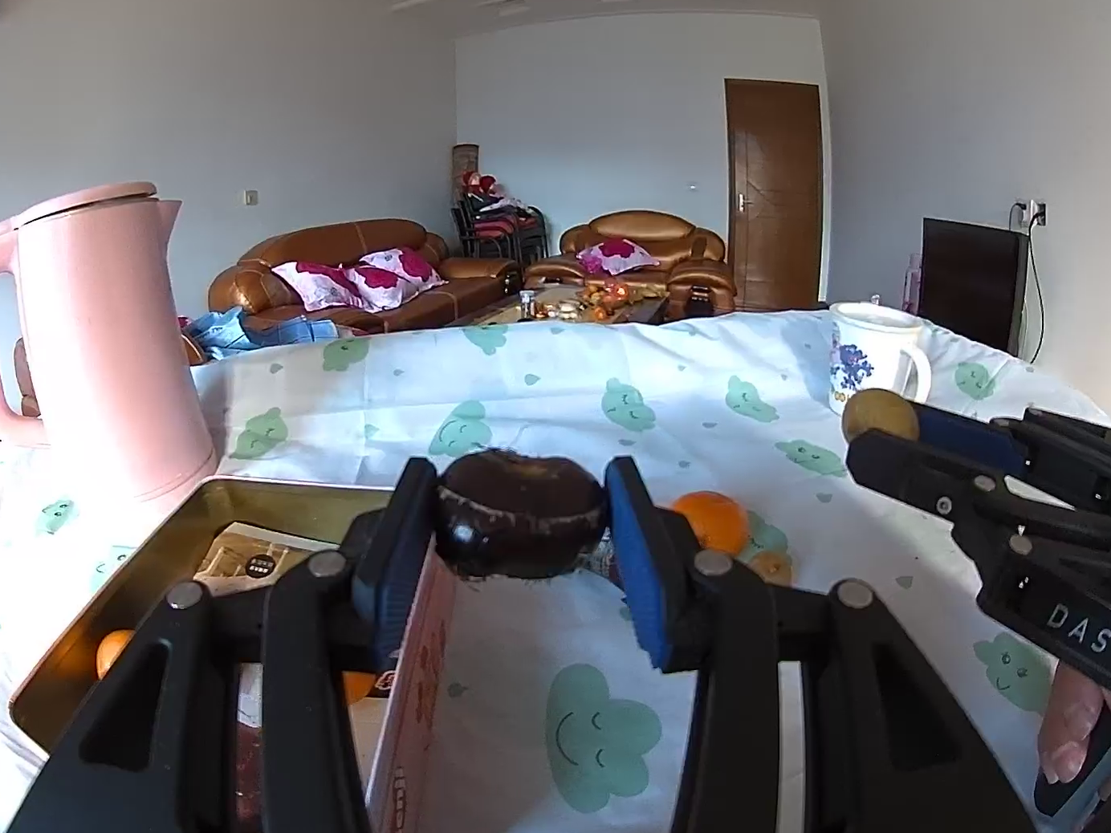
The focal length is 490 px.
<question>How wide should I open the fingers to get around the dark brown round fruit in centimeters?</question>
<answer>3.7</answer>
<question>How distant is the dark brown round fruit at (x=522, y=515) from the tall pink kettle at (x=105, y=343) in centimeters?</question>
<answer>30.4</answer>
